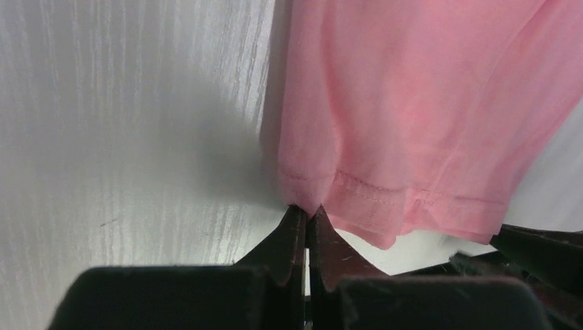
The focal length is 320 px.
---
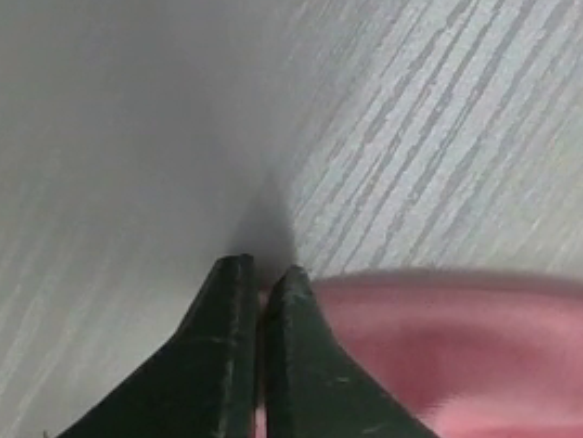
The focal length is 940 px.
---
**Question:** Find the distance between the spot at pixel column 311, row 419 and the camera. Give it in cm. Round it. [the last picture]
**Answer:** 9

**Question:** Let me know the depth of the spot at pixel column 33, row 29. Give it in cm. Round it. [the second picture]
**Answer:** 13

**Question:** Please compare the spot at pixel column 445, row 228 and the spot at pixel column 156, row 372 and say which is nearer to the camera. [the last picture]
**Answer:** spot at pixel column 156, row 372

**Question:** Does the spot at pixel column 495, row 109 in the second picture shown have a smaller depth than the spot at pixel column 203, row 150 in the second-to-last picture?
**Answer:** No.

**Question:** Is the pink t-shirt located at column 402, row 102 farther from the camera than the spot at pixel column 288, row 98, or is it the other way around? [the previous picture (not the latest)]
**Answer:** pink t-shirt located at column 402, row 102

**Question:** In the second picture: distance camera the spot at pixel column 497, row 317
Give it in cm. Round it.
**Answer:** 16

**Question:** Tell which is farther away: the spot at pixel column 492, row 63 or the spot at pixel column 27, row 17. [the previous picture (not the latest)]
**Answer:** spot at pixel column 492, row 63

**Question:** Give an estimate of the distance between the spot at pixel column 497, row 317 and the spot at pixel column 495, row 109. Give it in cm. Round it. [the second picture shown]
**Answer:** 4

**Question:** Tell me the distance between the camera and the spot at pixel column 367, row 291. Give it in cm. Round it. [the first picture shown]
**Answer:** 3

